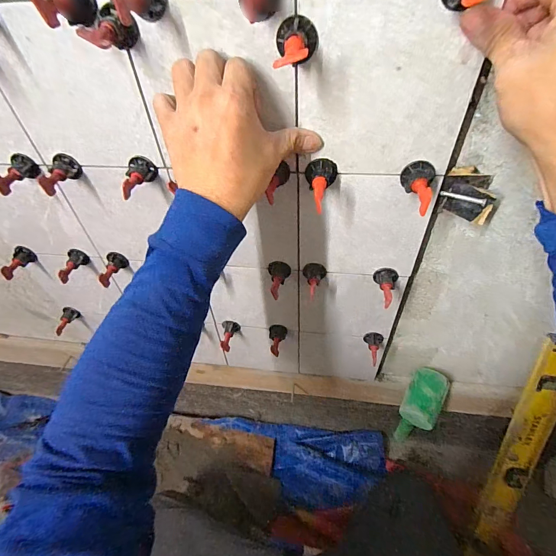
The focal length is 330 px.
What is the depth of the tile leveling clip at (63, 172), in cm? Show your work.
Edge pixels: (40, 186), (77, 161)
True span: about 5.0 cm
Span in pixels = sqrt((77 - 40)^2 + (186 - 161)^2) = 45 px
Depth = focal length * true span / span in pixels = 330 * 5.0 / 45 = 36.7 cm
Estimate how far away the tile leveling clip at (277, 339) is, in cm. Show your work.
Edge pixels: (283, 325), (272, 354)
True span: about 5.2 cm
Span in pixels = sqrt((283 - 272)^2 + (354 - 325)^2) = 31 px
Depth = focal length * true span / span in pixels = 330 * 5.2 / 31 = 55.4 cm
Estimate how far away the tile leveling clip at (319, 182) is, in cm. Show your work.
Edge pixels: (336, 164), (316, 209)
True span: about 4.9 cm
Span in pixels = sqrt((336 - 316)^2 + (209 - 164)^2) = 49 px
Depth = focal length * true span / span in pixels = 330 * 4.9 / 49 = 33.0 cm
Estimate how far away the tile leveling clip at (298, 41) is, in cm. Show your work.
Edge pixels: (295, 14), (295, 65)
True span: about 3.9 cm
Span in pixels = 65 - 14 = 51 px
Depth = focal length * true span / span in pixels = 330 * 3.9 / 51 = 25.2 cm
